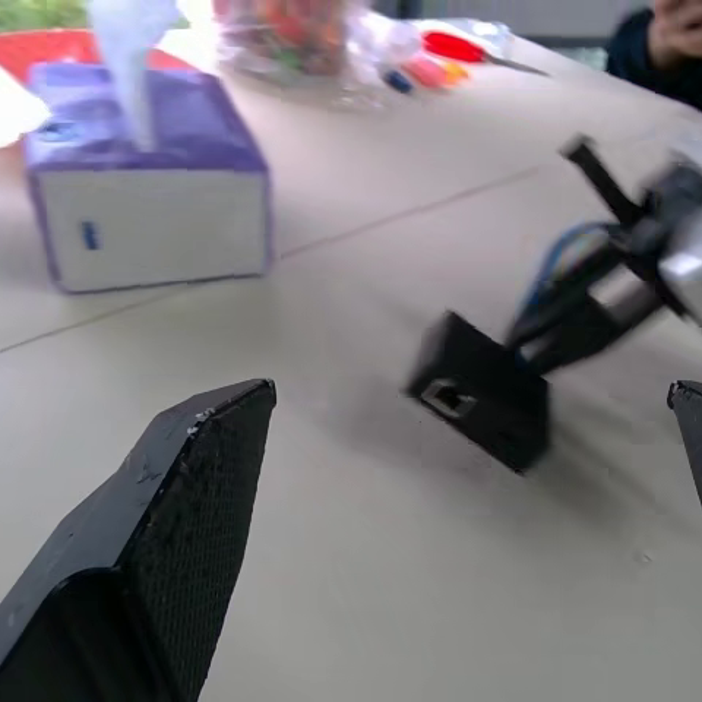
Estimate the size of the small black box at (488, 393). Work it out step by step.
Physical size: about 5.9 cm
Endpoints: (425, 347), (547, 437)
Size in pixels = sqrt((547 - 425)^2 + (437 - 347)^2) = 152 px
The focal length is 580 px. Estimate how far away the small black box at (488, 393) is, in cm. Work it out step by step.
Distance = focal length * physical size / size in pixels = 580 * 5.9 / 152 = 22.5 cm
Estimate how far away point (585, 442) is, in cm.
24.4
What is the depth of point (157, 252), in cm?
27.4
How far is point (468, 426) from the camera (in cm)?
22.3
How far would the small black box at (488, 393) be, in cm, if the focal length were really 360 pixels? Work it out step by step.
Distance = focal length * physical size / size in pixels = 360 * 5.9 / 152 = 14.0 cm
